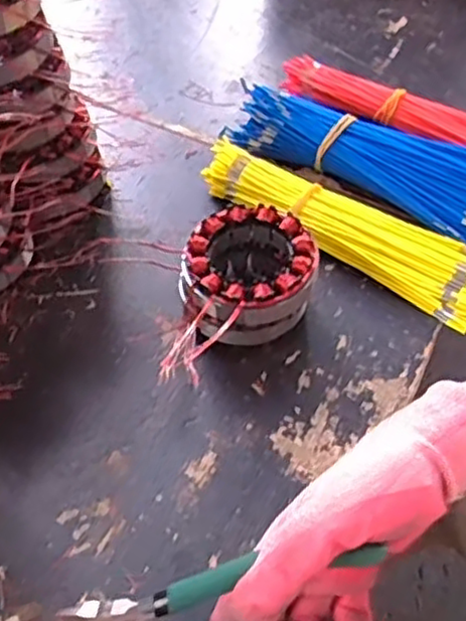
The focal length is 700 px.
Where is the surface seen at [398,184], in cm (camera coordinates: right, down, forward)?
(13.3, -10.2, 55.3)

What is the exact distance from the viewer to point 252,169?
55.2 centimetres

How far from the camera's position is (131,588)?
0.382 meters

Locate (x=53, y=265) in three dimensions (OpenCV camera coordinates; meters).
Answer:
(-0.133, -0.035, 0.524)

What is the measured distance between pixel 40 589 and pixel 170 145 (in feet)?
1.243

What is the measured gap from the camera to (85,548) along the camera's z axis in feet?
1.309

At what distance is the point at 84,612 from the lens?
328mm

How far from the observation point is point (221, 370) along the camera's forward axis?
0.470 meters

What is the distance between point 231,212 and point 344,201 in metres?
0.107

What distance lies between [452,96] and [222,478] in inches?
18.20

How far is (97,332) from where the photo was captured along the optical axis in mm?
497

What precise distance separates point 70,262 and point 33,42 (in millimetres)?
157

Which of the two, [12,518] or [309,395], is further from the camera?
[309,395]

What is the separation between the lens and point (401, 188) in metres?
0.552

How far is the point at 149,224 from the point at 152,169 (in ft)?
0.209

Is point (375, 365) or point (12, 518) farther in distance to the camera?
point (375, 365)

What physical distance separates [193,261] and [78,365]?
0.358 feet

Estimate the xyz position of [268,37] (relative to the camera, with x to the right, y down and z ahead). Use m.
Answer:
(0.038, -0.292, 0.730)

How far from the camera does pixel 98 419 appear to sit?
0.454 metres

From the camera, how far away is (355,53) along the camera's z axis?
71.3cm

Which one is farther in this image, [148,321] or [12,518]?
[148,321]
